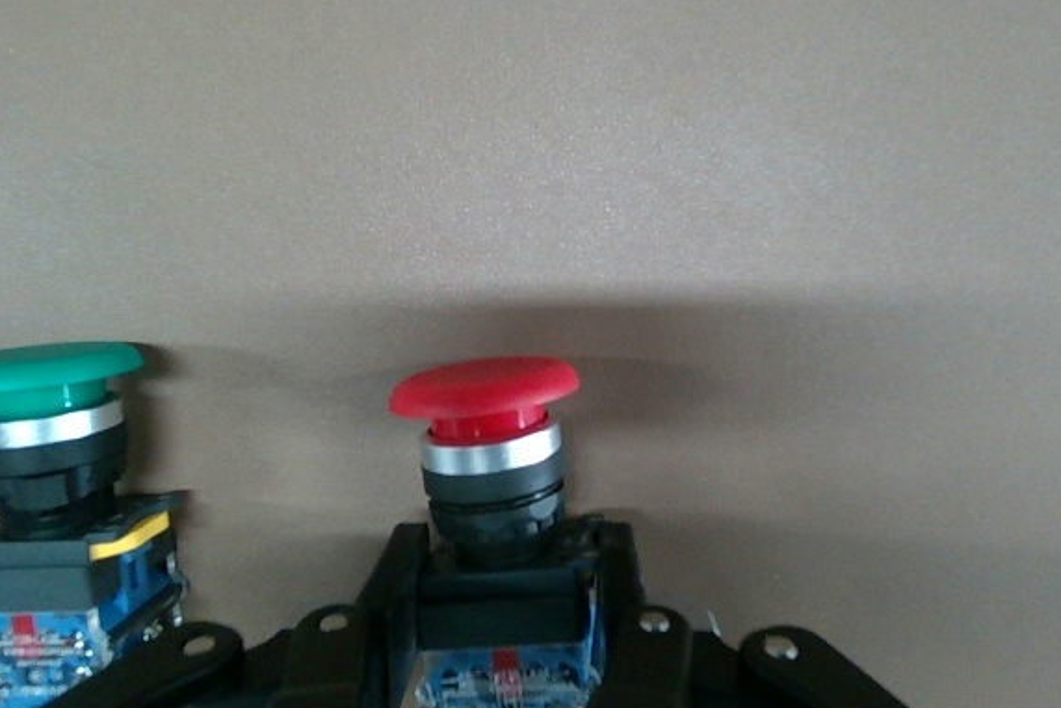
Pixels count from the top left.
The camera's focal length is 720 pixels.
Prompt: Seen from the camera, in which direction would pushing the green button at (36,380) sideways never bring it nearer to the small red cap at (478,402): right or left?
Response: left

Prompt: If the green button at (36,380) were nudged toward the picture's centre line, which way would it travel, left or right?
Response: right

